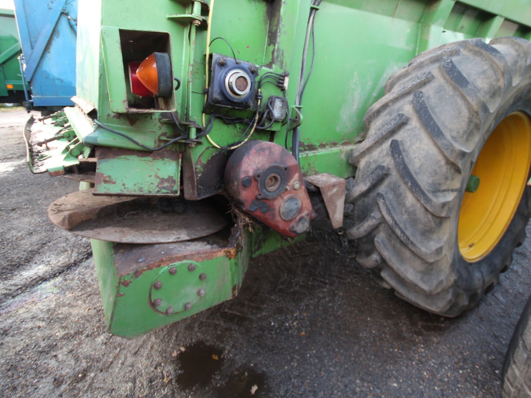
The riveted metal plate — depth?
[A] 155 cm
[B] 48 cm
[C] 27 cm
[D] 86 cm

A

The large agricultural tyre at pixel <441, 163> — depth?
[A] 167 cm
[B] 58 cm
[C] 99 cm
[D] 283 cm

A

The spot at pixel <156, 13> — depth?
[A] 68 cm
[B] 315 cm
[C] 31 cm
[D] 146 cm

D

